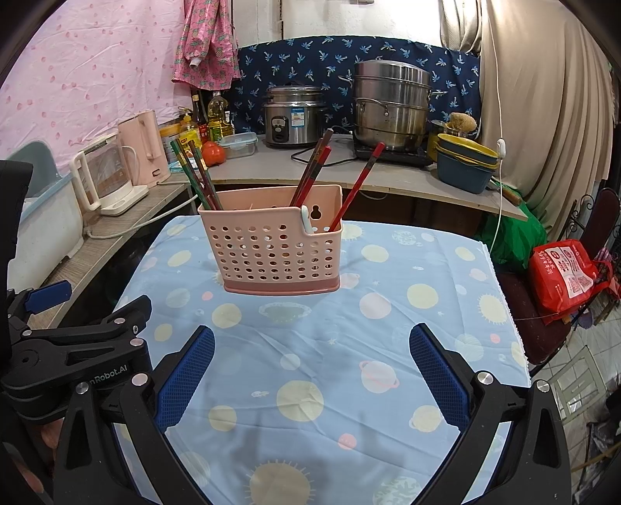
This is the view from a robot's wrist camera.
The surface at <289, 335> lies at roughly 30.8 centimeters from the camera.
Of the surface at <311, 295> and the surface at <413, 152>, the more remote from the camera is the surface at <413, 152>.
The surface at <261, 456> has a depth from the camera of 18.6 centimeters.
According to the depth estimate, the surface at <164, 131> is 73.6 centimeters from the camera.
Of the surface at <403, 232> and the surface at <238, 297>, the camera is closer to the surface at <238, 297>.
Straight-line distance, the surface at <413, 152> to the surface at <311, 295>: 68.7 centimeters.
